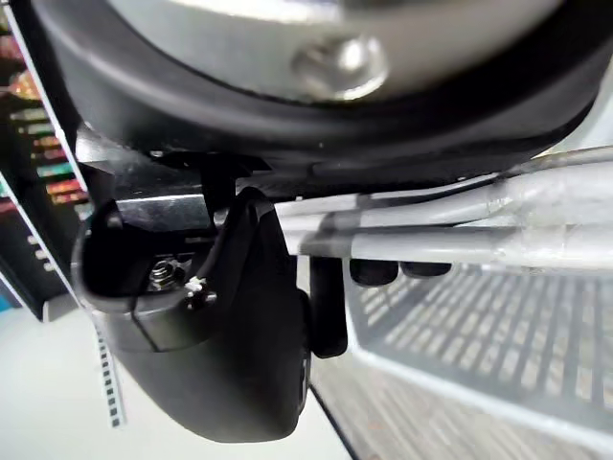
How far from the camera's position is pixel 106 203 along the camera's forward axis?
0.061 metres

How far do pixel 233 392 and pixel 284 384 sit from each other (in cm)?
1.9

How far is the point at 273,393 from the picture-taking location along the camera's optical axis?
75mm

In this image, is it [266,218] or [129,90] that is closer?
[129,90]

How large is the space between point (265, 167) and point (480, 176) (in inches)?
2.48

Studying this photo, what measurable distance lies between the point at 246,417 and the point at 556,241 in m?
0.088

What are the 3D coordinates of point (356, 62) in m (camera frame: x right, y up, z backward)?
(0.007, 0.026, -0.043)

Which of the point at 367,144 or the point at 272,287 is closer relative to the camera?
the point at 367,144

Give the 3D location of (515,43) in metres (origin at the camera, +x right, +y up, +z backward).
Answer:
(0.031, 0.029, -0.044)

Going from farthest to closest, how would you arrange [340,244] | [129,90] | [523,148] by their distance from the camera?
[340,244], [523,148], [129,90]

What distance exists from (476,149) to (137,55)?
0.061 metres

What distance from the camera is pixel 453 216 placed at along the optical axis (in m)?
0.084

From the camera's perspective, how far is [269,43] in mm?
40

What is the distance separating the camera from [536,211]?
7.5cm

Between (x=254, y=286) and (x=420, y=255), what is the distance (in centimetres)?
4.7

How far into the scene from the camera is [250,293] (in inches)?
2.42

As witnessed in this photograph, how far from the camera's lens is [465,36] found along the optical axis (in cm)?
4.2

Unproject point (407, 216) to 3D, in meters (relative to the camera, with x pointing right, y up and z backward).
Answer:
(0.030, 0.006, -0.091)

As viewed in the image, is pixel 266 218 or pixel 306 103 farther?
pixel 266 218

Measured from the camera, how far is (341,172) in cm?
7.0

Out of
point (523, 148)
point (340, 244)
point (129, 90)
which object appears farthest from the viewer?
point (340, 244)

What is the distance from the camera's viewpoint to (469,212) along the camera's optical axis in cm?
8.2

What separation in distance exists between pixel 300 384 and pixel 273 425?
14mm
